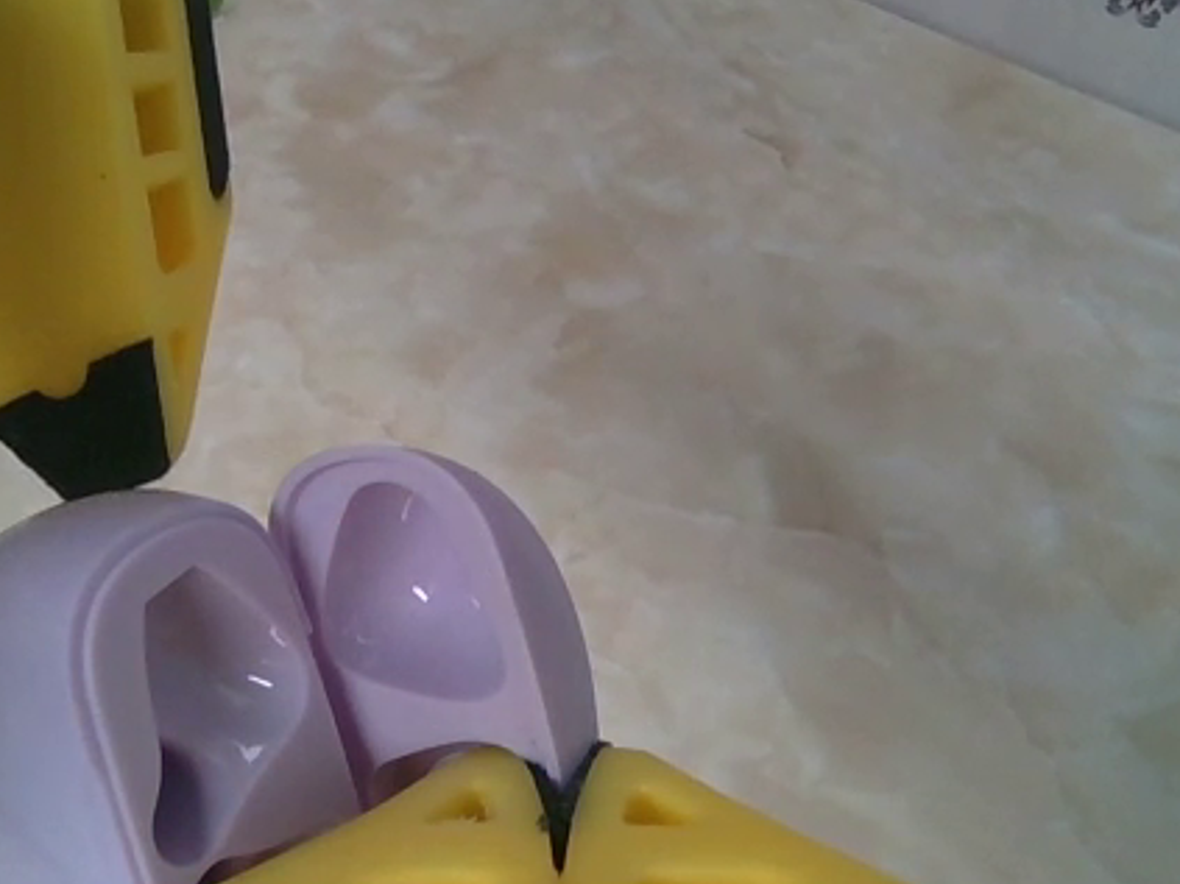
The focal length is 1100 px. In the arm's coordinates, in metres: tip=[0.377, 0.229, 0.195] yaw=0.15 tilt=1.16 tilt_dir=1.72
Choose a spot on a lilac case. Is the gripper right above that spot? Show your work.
Lilac case: pixel (258, 670)
Where the gripper would land: (565, 816)
Offset right in the picture ≈ -0.024 m
Offset up in the picture ≈ 0.006 m
Picture right, in the arm's axes = (cos(yaw), sin(yaw)) = (cos(0.15), sin(0.15)) = (0.989, 0.149)
Picture up, in the arm's axes = (-sin(yaw), cos(yaw)) = (-0.149, 0.989)
Move = offset right × picture right + offset up × picture up = -0.024 × (0.989, 0.149) + 0.006 × (-0.149, 0.989) = (-0.025, 0.002) m
New position = tip + move = (0.377, 0.229) + (-0.025, 0.002) = (0.352, 0.231) m
Length of the move = √((-0.025)² + 0.002²) = 0.025 m
Lined up (within 0.02 m)? 0.025 ≥ 0.02, so no
